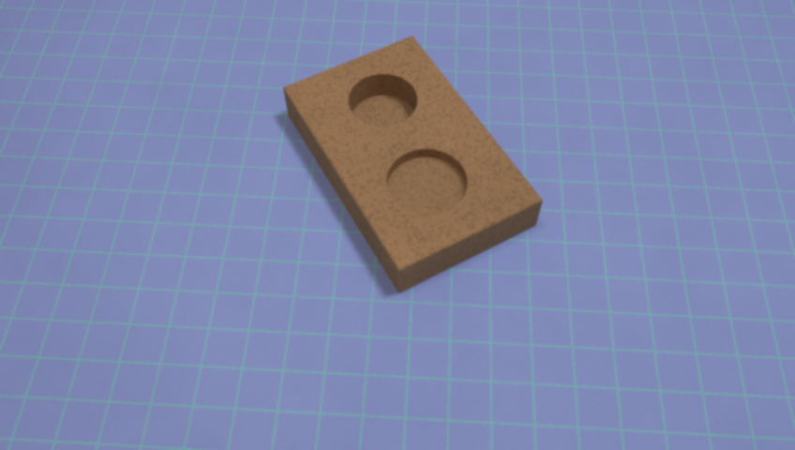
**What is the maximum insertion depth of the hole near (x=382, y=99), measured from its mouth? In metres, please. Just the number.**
0.012

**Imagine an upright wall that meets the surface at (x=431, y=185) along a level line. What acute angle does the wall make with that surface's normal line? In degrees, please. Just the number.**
0

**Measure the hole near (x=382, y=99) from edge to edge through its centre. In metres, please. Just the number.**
0.025

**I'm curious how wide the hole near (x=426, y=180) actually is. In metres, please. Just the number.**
0.028

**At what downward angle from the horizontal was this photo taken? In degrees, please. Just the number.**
58

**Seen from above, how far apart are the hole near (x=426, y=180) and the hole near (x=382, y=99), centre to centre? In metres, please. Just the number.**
0.039

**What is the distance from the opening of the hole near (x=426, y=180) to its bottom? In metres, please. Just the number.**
0.005

